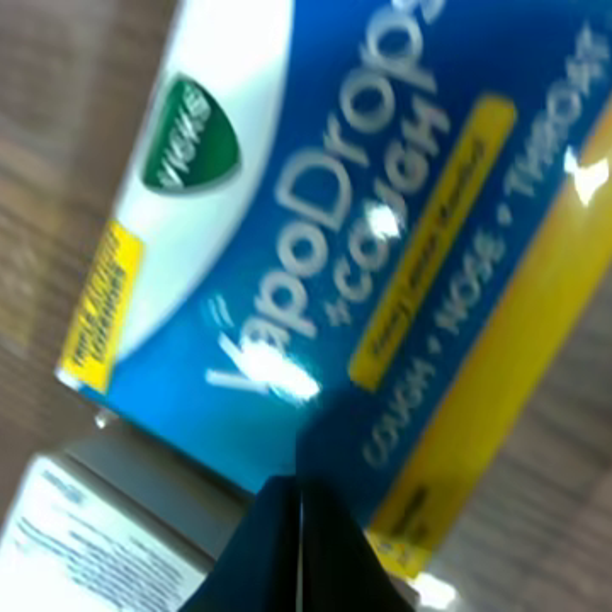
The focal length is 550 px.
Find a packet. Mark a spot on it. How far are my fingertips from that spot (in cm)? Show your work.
Where the fingertips would meet: at (289, 506), depth ≈ 9.5 cm
Packet: at (407, 153), depth ≈ 7.9 cm
Forward = object depth − fingertip depth = 7.9 − 9.5 = -1.6 cm
Right of the fingertips ≈ 1.7 cm
Down from the fingertips ≈ -5.6 cm
Total distance = √(forward² + right² + down²) = √((-1.6)² + 1.7² + (-5.6)²) = 6.1 cm
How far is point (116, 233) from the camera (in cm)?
9.4
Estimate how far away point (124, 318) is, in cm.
9.6
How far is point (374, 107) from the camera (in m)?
0.079
